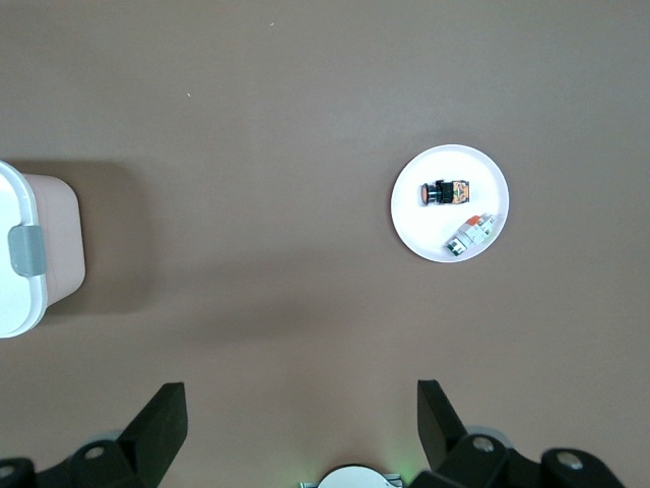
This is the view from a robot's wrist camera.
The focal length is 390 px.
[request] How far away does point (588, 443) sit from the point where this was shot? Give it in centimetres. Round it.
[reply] Its depth is about 70 centimetres.
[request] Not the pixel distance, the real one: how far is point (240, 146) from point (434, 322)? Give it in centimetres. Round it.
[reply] Looks like 43 centimetres.
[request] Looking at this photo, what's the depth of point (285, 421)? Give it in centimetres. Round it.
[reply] About 70 centimetres from the camera.
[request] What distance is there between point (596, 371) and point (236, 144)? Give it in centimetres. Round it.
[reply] roughly 72 centimetres
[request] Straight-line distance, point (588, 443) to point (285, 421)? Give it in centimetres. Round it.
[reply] roughly 54 centimetres
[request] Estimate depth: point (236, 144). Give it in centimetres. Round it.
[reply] About 62 centimetres from the camera.
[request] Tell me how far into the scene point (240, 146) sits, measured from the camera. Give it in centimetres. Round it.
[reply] The depth is 62 centimetres.
